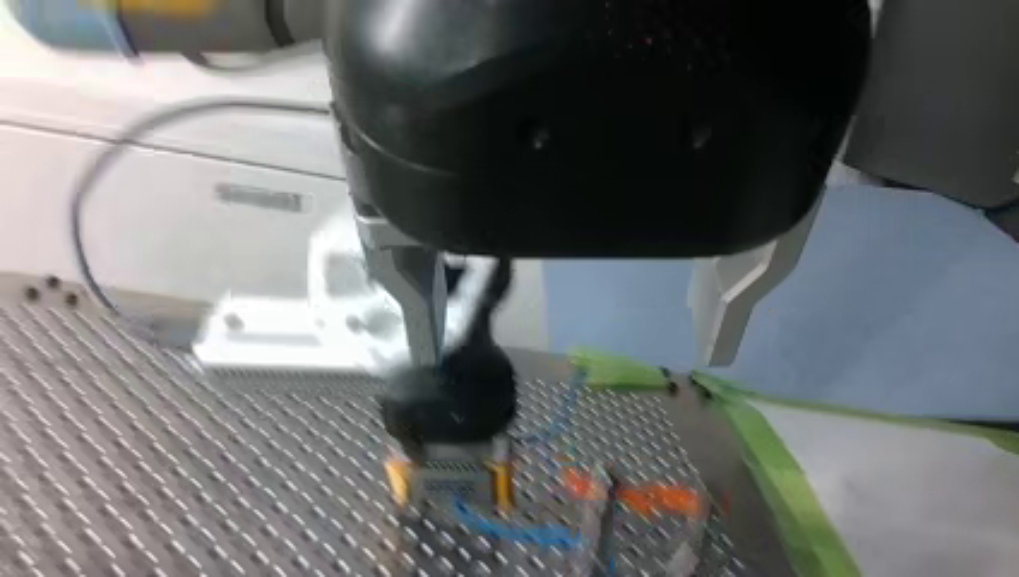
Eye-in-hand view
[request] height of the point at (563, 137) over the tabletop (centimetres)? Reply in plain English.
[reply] Its height is 25.2cm.
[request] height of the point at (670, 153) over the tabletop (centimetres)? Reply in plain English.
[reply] Its height is 25.2cm.
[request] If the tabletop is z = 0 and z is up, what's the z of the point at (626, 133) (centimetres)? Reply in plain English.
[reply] It's 25.3cm up.
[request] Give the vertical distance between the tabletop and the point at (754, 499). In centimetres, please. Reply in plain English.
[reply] Its height is 0.0cm.
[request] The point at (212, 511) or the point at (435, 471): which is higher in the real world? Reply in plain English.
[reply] The point at (435, 471) is higher.
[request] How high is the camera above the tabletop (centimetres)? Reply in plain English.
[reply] It's 26.1cm up.
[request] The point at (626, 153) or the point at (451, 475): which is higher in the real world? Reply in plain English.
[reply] It's the point at (626, 153).
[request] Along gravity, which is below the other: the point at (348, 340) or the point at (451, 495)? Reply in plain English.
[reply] It's the point at (451, 495).
